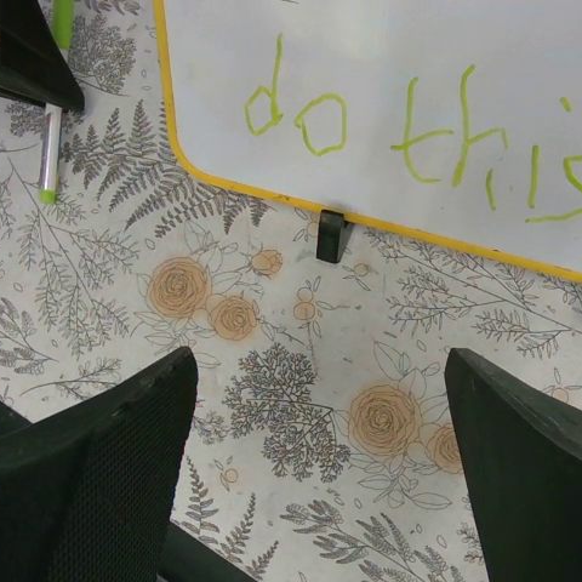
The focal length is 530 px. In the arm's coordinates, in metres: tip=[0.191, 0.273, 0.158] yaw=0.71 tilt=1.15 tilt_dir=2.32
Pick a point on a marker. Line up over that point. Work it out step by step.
Marker: pixel (62, 39)
Spot straight below the gripper: (354, 401)
Error right in the picture ~ -0.182 m
Error up in the picture ~ 0.229 m
Picture right, in the arm's axes = (cos(yaw), sin(yaw)) = (cos(0.71), sin(0.71)) = (0.758, 0.652)
Picture up, in the arm's axes = (-sin(yaw), cos(yaw)) = (-0.652, 0.758)
Move = error right * picture right + error up * picture up = -0.182 * (0.758, 0.652) + 0.229 * (-0.652, 0.758) = (-0.287, 0.055) m
Goal = tip + move = (0.191, 0.273) + (-0.287, 0.055) = (-0.096, 0.328) m
Length of the move = sqrt((-0.287)**2 + 0.055**2) = 0.292 m
Lined up before moving (within 0.02 m)? 0.292 >= 0.02, so no
